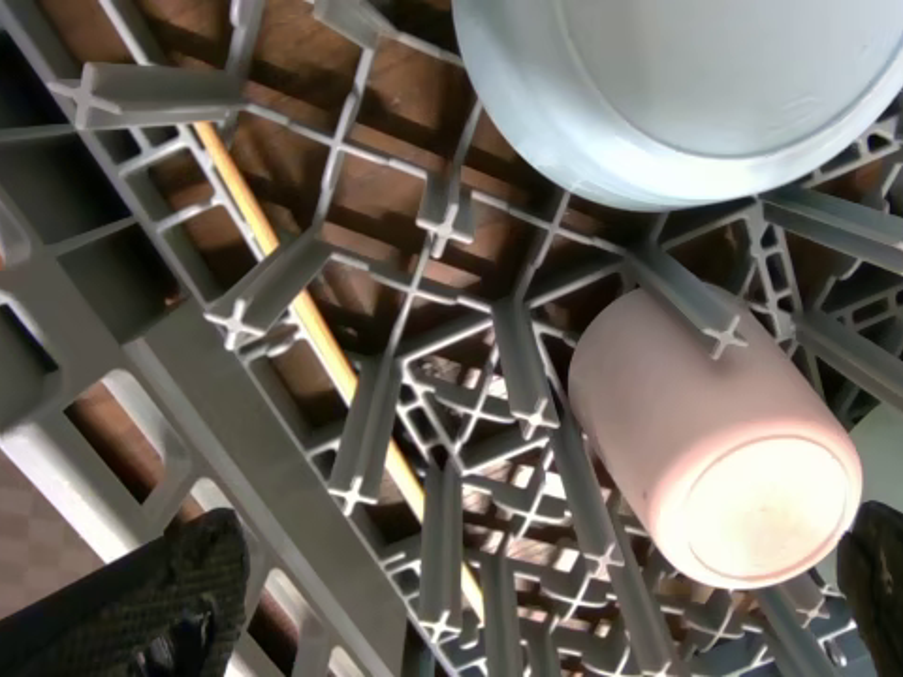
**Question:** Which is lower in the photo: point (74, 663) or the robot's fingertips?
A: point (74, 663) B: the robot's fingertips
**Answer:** A

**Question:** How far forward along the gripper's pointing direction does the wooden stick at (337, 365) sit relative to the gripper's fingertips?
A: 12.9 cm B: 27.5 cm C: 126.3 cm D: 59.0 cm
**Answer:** A

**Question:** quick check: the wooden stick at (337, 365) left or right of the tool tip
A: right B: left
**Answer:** B

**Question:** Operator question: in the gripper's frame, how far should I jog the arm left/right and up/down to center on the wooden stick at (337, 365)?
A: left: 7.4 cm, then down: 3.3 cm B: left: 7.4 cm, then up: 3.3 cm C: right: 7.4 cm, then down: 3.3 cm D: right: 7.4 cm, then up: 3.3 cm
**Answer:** A

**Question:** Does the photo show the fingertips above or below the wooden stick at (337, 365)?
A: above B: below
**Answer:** B

